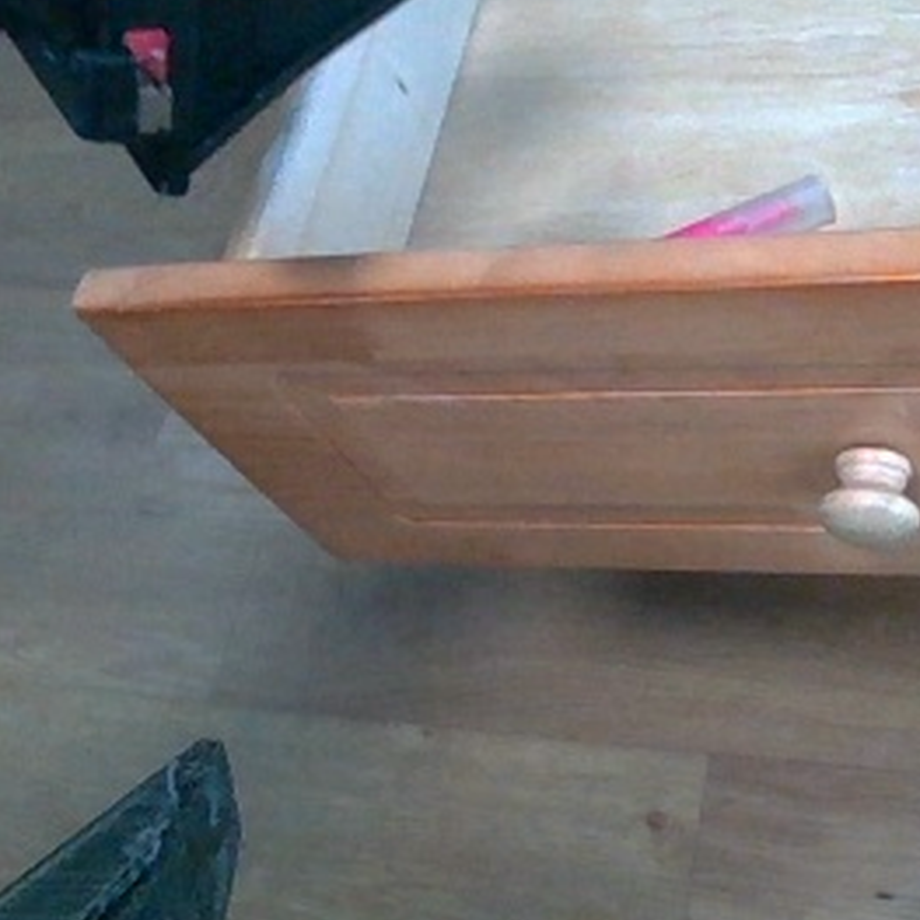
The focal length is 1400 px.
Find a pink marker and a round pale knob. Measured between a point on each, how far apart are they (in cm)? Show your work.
Pink marker: pixel (799, 204), depth: about 42.3 cm
Round pale knob: pixel (869, 515), depth: about 33.5 cm
Gap in the image plane: about 9.2 cm
Depth gap = 42.3 - 33.5 = 8.8 cm
Straight-line distance = sqrt(gap in the image plane^2 + depth gap^2) = sqrt(9.2^2 + 8.8^2) = 12.7 cm
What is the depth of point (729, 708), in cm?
67.6
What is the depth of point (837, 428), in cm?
33.0
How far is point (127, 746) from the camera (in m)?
0.762
